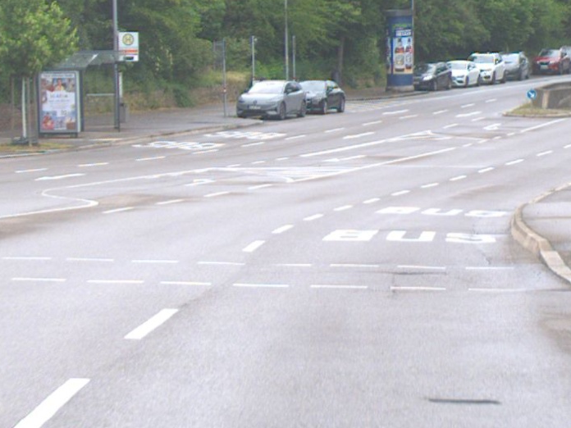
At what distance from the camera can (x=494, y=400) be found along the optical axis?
1509cm

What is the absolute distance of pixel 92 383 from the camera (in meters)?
15.7

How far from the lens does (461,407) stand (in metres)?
14.7

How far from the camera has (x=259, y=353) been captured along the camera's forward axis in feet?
58.7
